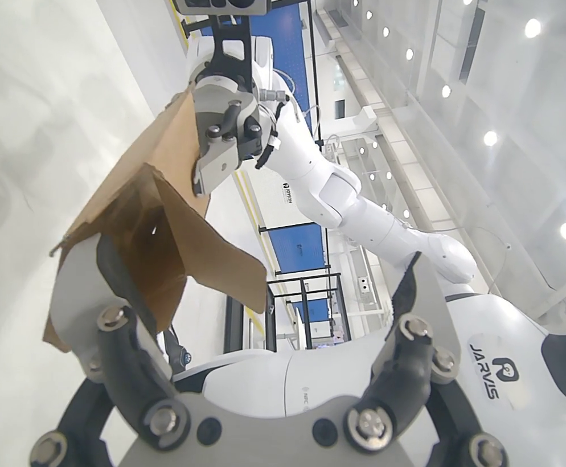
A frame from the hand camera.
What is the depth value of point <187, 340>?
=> ~174.8 cm
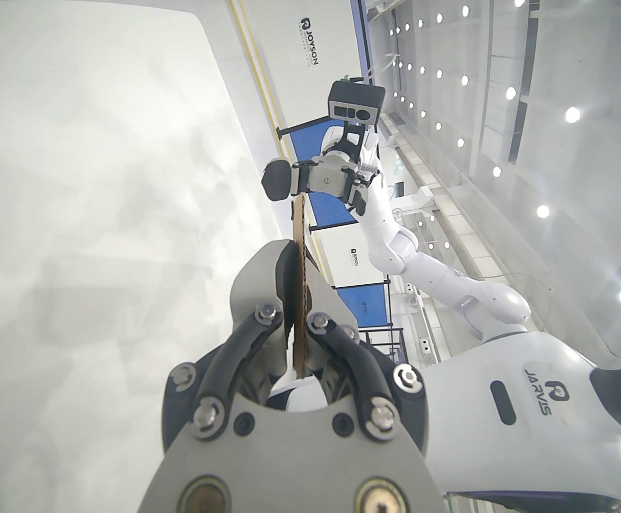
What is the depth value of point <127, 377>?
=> ~22.9 cm
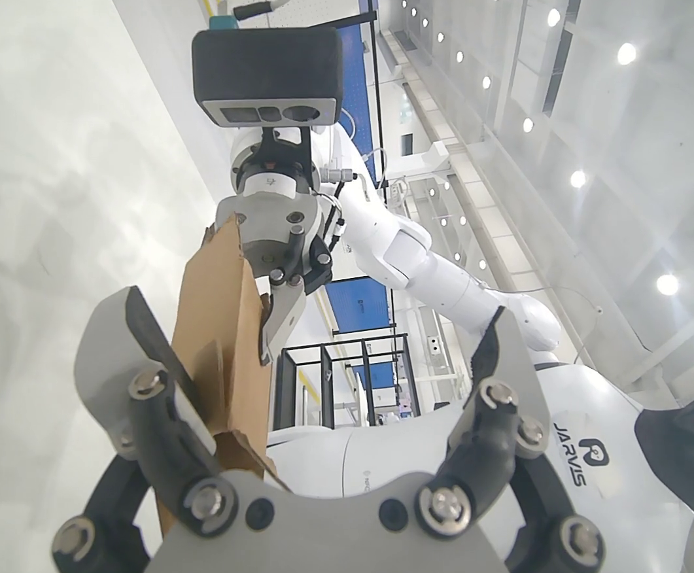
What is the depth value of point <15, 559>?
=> ~17.9 cm
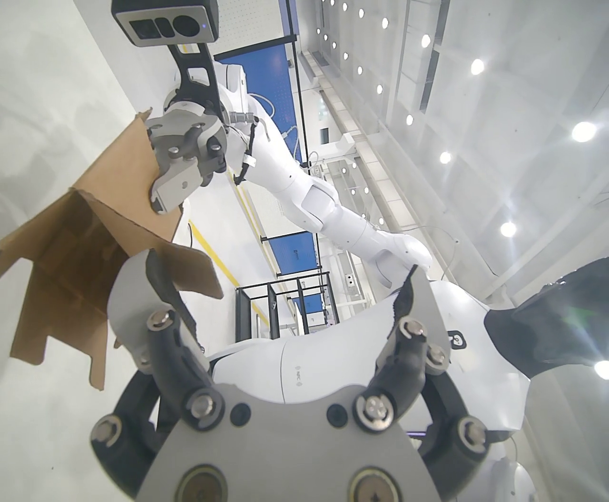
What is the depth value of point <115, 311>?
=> ~8.0 cm
